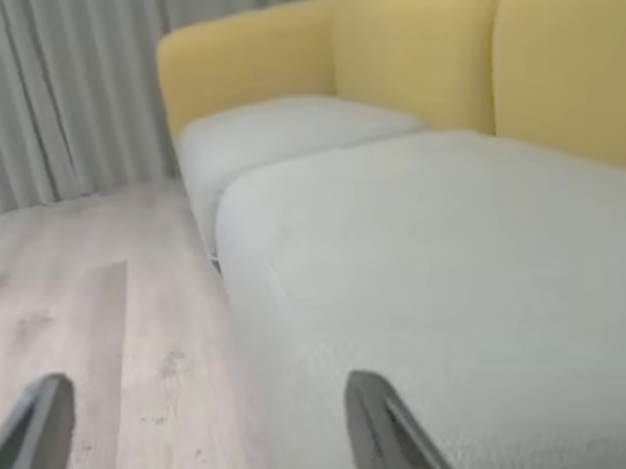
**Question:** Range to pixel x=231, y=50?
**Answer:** 105 inches.

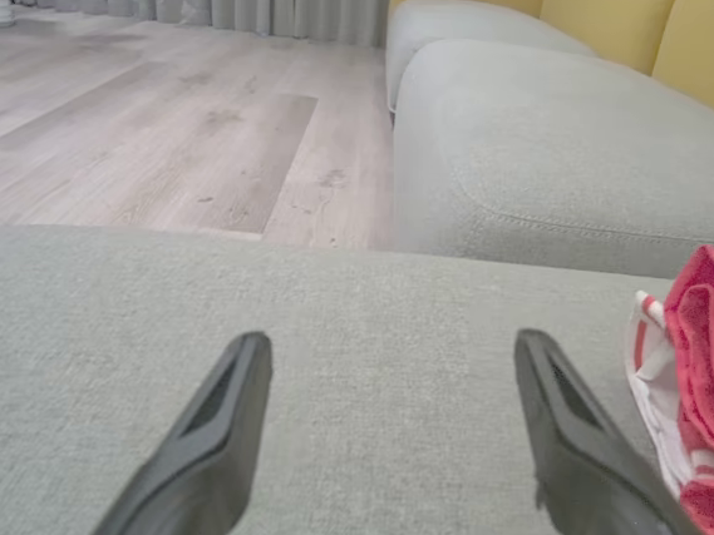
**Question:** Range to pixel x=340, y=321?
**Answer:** 12 inches.

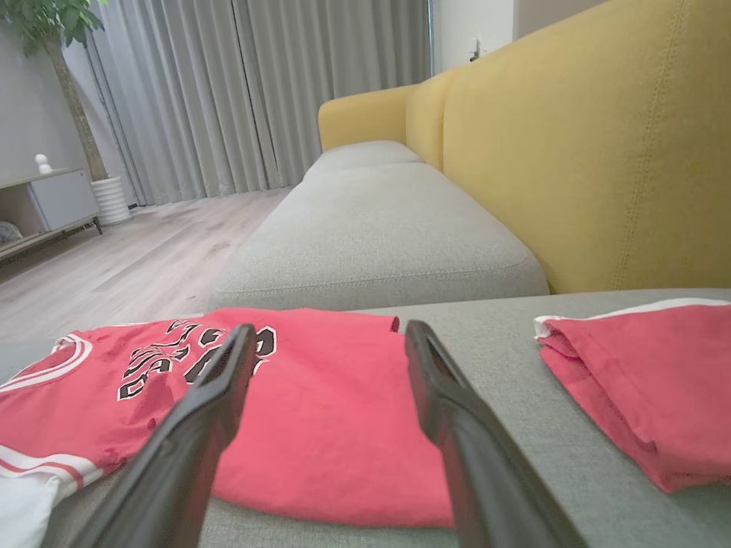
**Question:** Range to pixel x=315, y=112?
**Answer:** 132 inches.

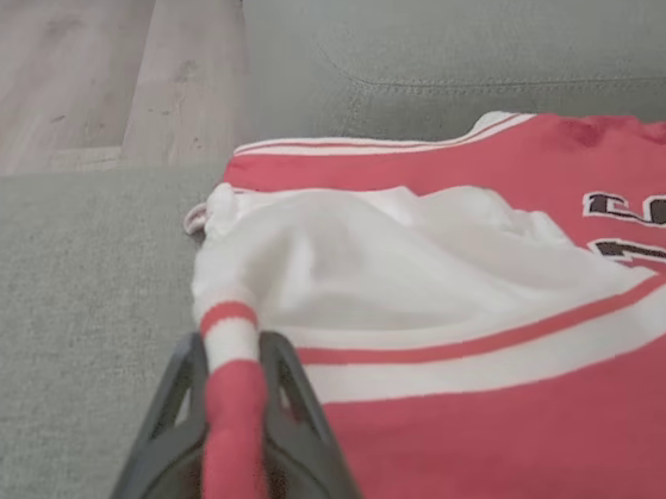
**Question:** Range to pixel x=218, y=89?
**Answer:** 50 inches.

